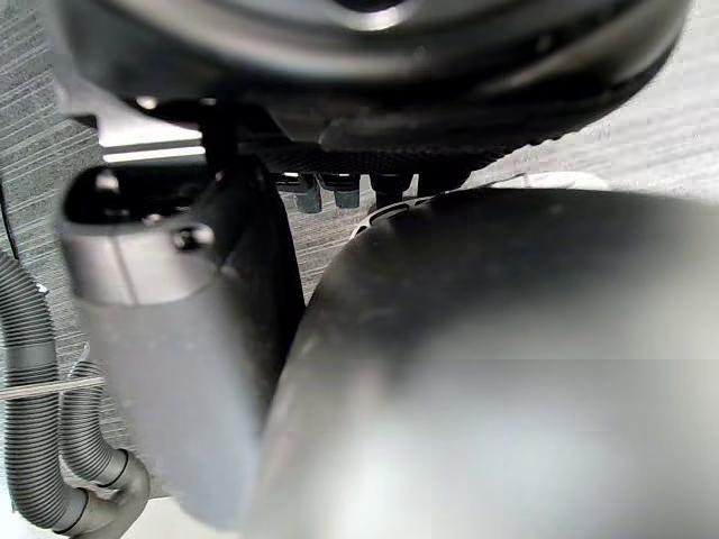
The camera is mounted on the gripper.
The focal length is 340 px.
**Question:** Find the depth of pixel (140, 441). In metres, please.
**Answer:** Around 0.060 m

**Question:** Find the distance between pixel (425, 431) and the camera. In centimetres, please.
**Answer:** Around 5.0 cm

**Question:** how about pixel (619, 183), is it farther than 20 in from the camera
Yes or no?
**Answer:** Yes

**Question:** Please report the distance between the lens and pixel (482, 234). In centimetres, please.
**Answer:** Around 7.2 cm

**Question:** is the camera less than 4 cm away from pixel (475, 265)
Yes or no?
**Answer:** No

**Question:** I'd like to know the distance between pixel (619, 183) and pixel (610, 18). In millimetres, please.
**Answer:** Around 741 mm

